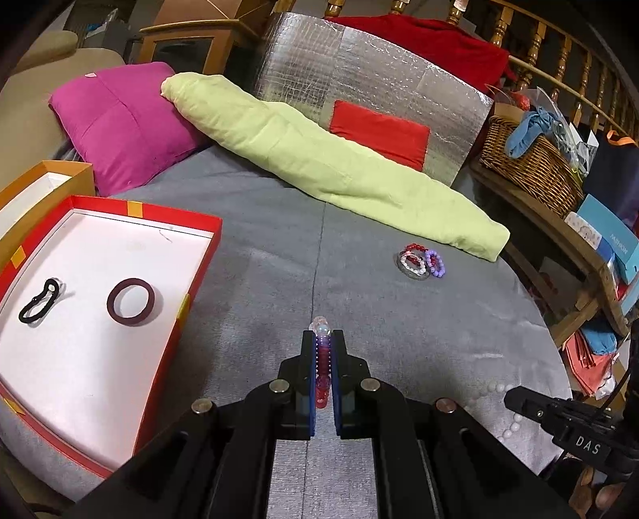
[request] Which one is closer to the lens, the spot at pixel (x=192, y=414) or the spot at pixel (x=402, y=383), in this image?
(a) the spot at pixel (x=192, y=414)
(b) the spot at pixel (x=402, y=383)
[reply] (a) the spot at pixel (x=192, y=414)
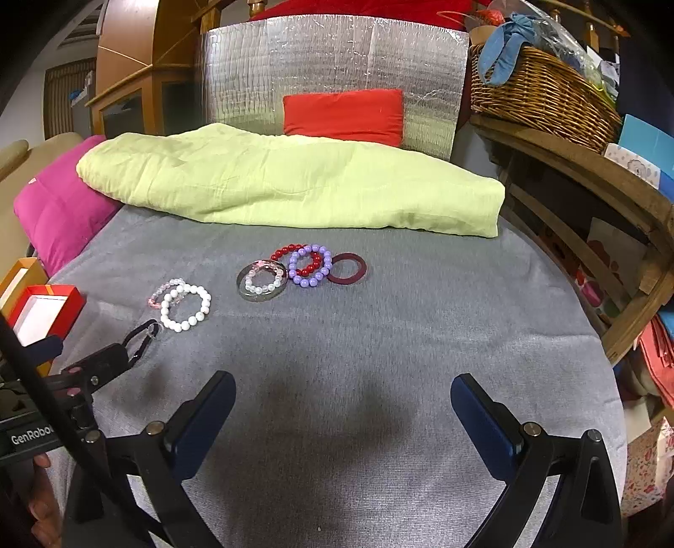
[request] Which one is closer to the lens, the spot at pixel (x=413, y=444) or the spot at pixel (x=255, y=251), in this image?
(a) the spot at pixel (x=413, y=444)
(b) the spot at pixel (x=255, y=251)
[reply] (a) the spot at pixel (x=413, y=444)
